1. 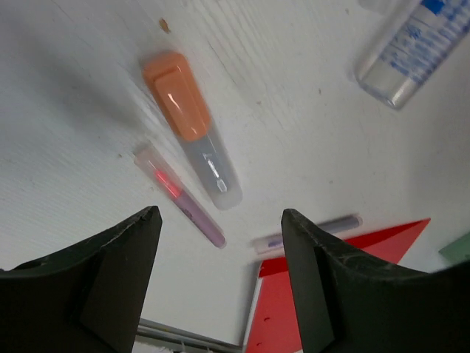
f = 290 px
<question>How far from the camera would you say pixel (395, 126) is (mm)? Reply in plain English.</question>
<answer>Roughly 238 mm.</answer>
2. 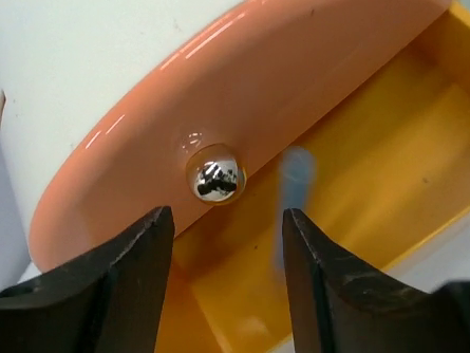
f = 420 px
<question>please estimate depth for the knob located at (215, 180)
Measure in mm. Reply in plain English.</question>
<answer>About 150 mm.</answer>
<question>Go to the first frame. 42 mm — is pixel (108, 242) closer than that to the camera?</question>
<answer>No.</answer>
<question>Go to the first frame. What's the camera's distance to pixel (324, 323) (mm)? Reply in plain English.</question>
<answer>It's roughly 79 mm from the lens.</answer>
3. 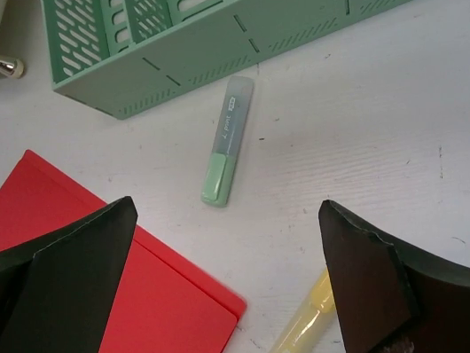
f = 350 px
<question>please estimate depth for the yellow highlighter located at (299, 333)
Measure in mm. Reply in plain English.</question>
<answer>I'd say 266 mm.</answer>
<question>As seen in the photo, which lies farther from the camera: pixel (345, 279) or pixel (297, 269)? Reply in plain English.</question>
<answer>I think pixel (297, 269).</answer>
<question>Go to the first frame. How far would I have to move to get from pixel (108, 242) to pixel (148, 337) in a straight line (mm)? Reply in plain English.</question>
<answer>That's roughly 331 mm.</answer>
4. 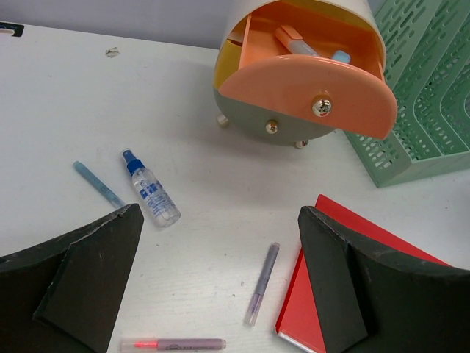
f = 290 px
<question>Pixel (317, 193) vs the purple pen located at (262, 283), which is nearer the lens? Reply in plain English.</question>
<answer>That's the purple pen located at (262, 283).</answer>
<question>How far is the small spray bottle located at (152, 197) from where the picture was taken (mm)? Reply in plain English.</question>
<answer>It's about 393 mm away.</answer>
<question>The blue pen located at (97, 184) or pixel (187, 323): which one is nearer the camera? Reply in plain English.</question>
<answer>Pixel (187, 323) is the nearer one.</answer>
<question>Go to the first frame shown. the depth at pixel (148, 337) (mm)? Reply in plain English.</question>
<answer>About 360 mm from the camera.</answer>
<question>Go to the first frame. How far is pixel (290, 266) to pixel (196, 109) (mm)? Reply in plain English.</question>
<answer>They're about 94 mm apart.</answer>
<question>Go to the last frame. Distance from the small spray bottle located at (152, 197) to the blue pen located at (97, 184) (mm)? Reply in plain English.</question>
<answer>approx 85 mm</answer>
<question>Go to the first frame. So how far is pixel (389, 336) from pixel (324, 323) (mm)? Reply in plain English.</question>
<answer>Around 29 mm.</answer>
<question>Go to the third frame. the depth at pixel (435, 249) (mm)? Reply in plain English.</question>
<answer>247 mm or so.</answer>
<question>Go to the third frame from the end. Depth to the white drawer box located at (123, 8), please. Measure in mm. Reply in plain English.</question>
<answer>About 133 mm from the camera.</answer>
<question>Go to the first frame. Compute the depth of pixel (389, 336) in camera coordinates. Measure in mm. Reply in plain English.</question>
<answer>Approximately 52 mm.</answer>
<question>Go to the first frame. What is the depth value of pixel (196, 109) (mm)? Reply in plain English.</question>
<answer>The depth is 159 mm.</answer>
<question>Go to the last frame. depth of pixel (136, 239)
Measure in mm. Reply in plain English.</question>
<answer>The camera is 145 mm from pixel (136, 239).</answer>
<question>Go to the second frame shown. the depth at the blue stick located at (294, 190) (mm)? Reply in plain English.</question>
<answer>It's roughly 245 mm from the lens.</answer>
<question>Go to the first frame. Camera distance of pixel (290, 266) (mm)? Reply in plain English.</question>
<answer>125 mm or so.</answer>
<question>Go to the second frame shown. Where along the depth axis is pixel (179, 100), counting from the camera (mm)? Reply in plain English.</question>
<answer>Somewhere near 128 mm.</answer>
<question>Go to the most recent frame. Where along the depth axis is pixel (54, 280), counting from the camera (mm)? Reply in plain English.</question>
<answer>79 mm from the camera.</answer>
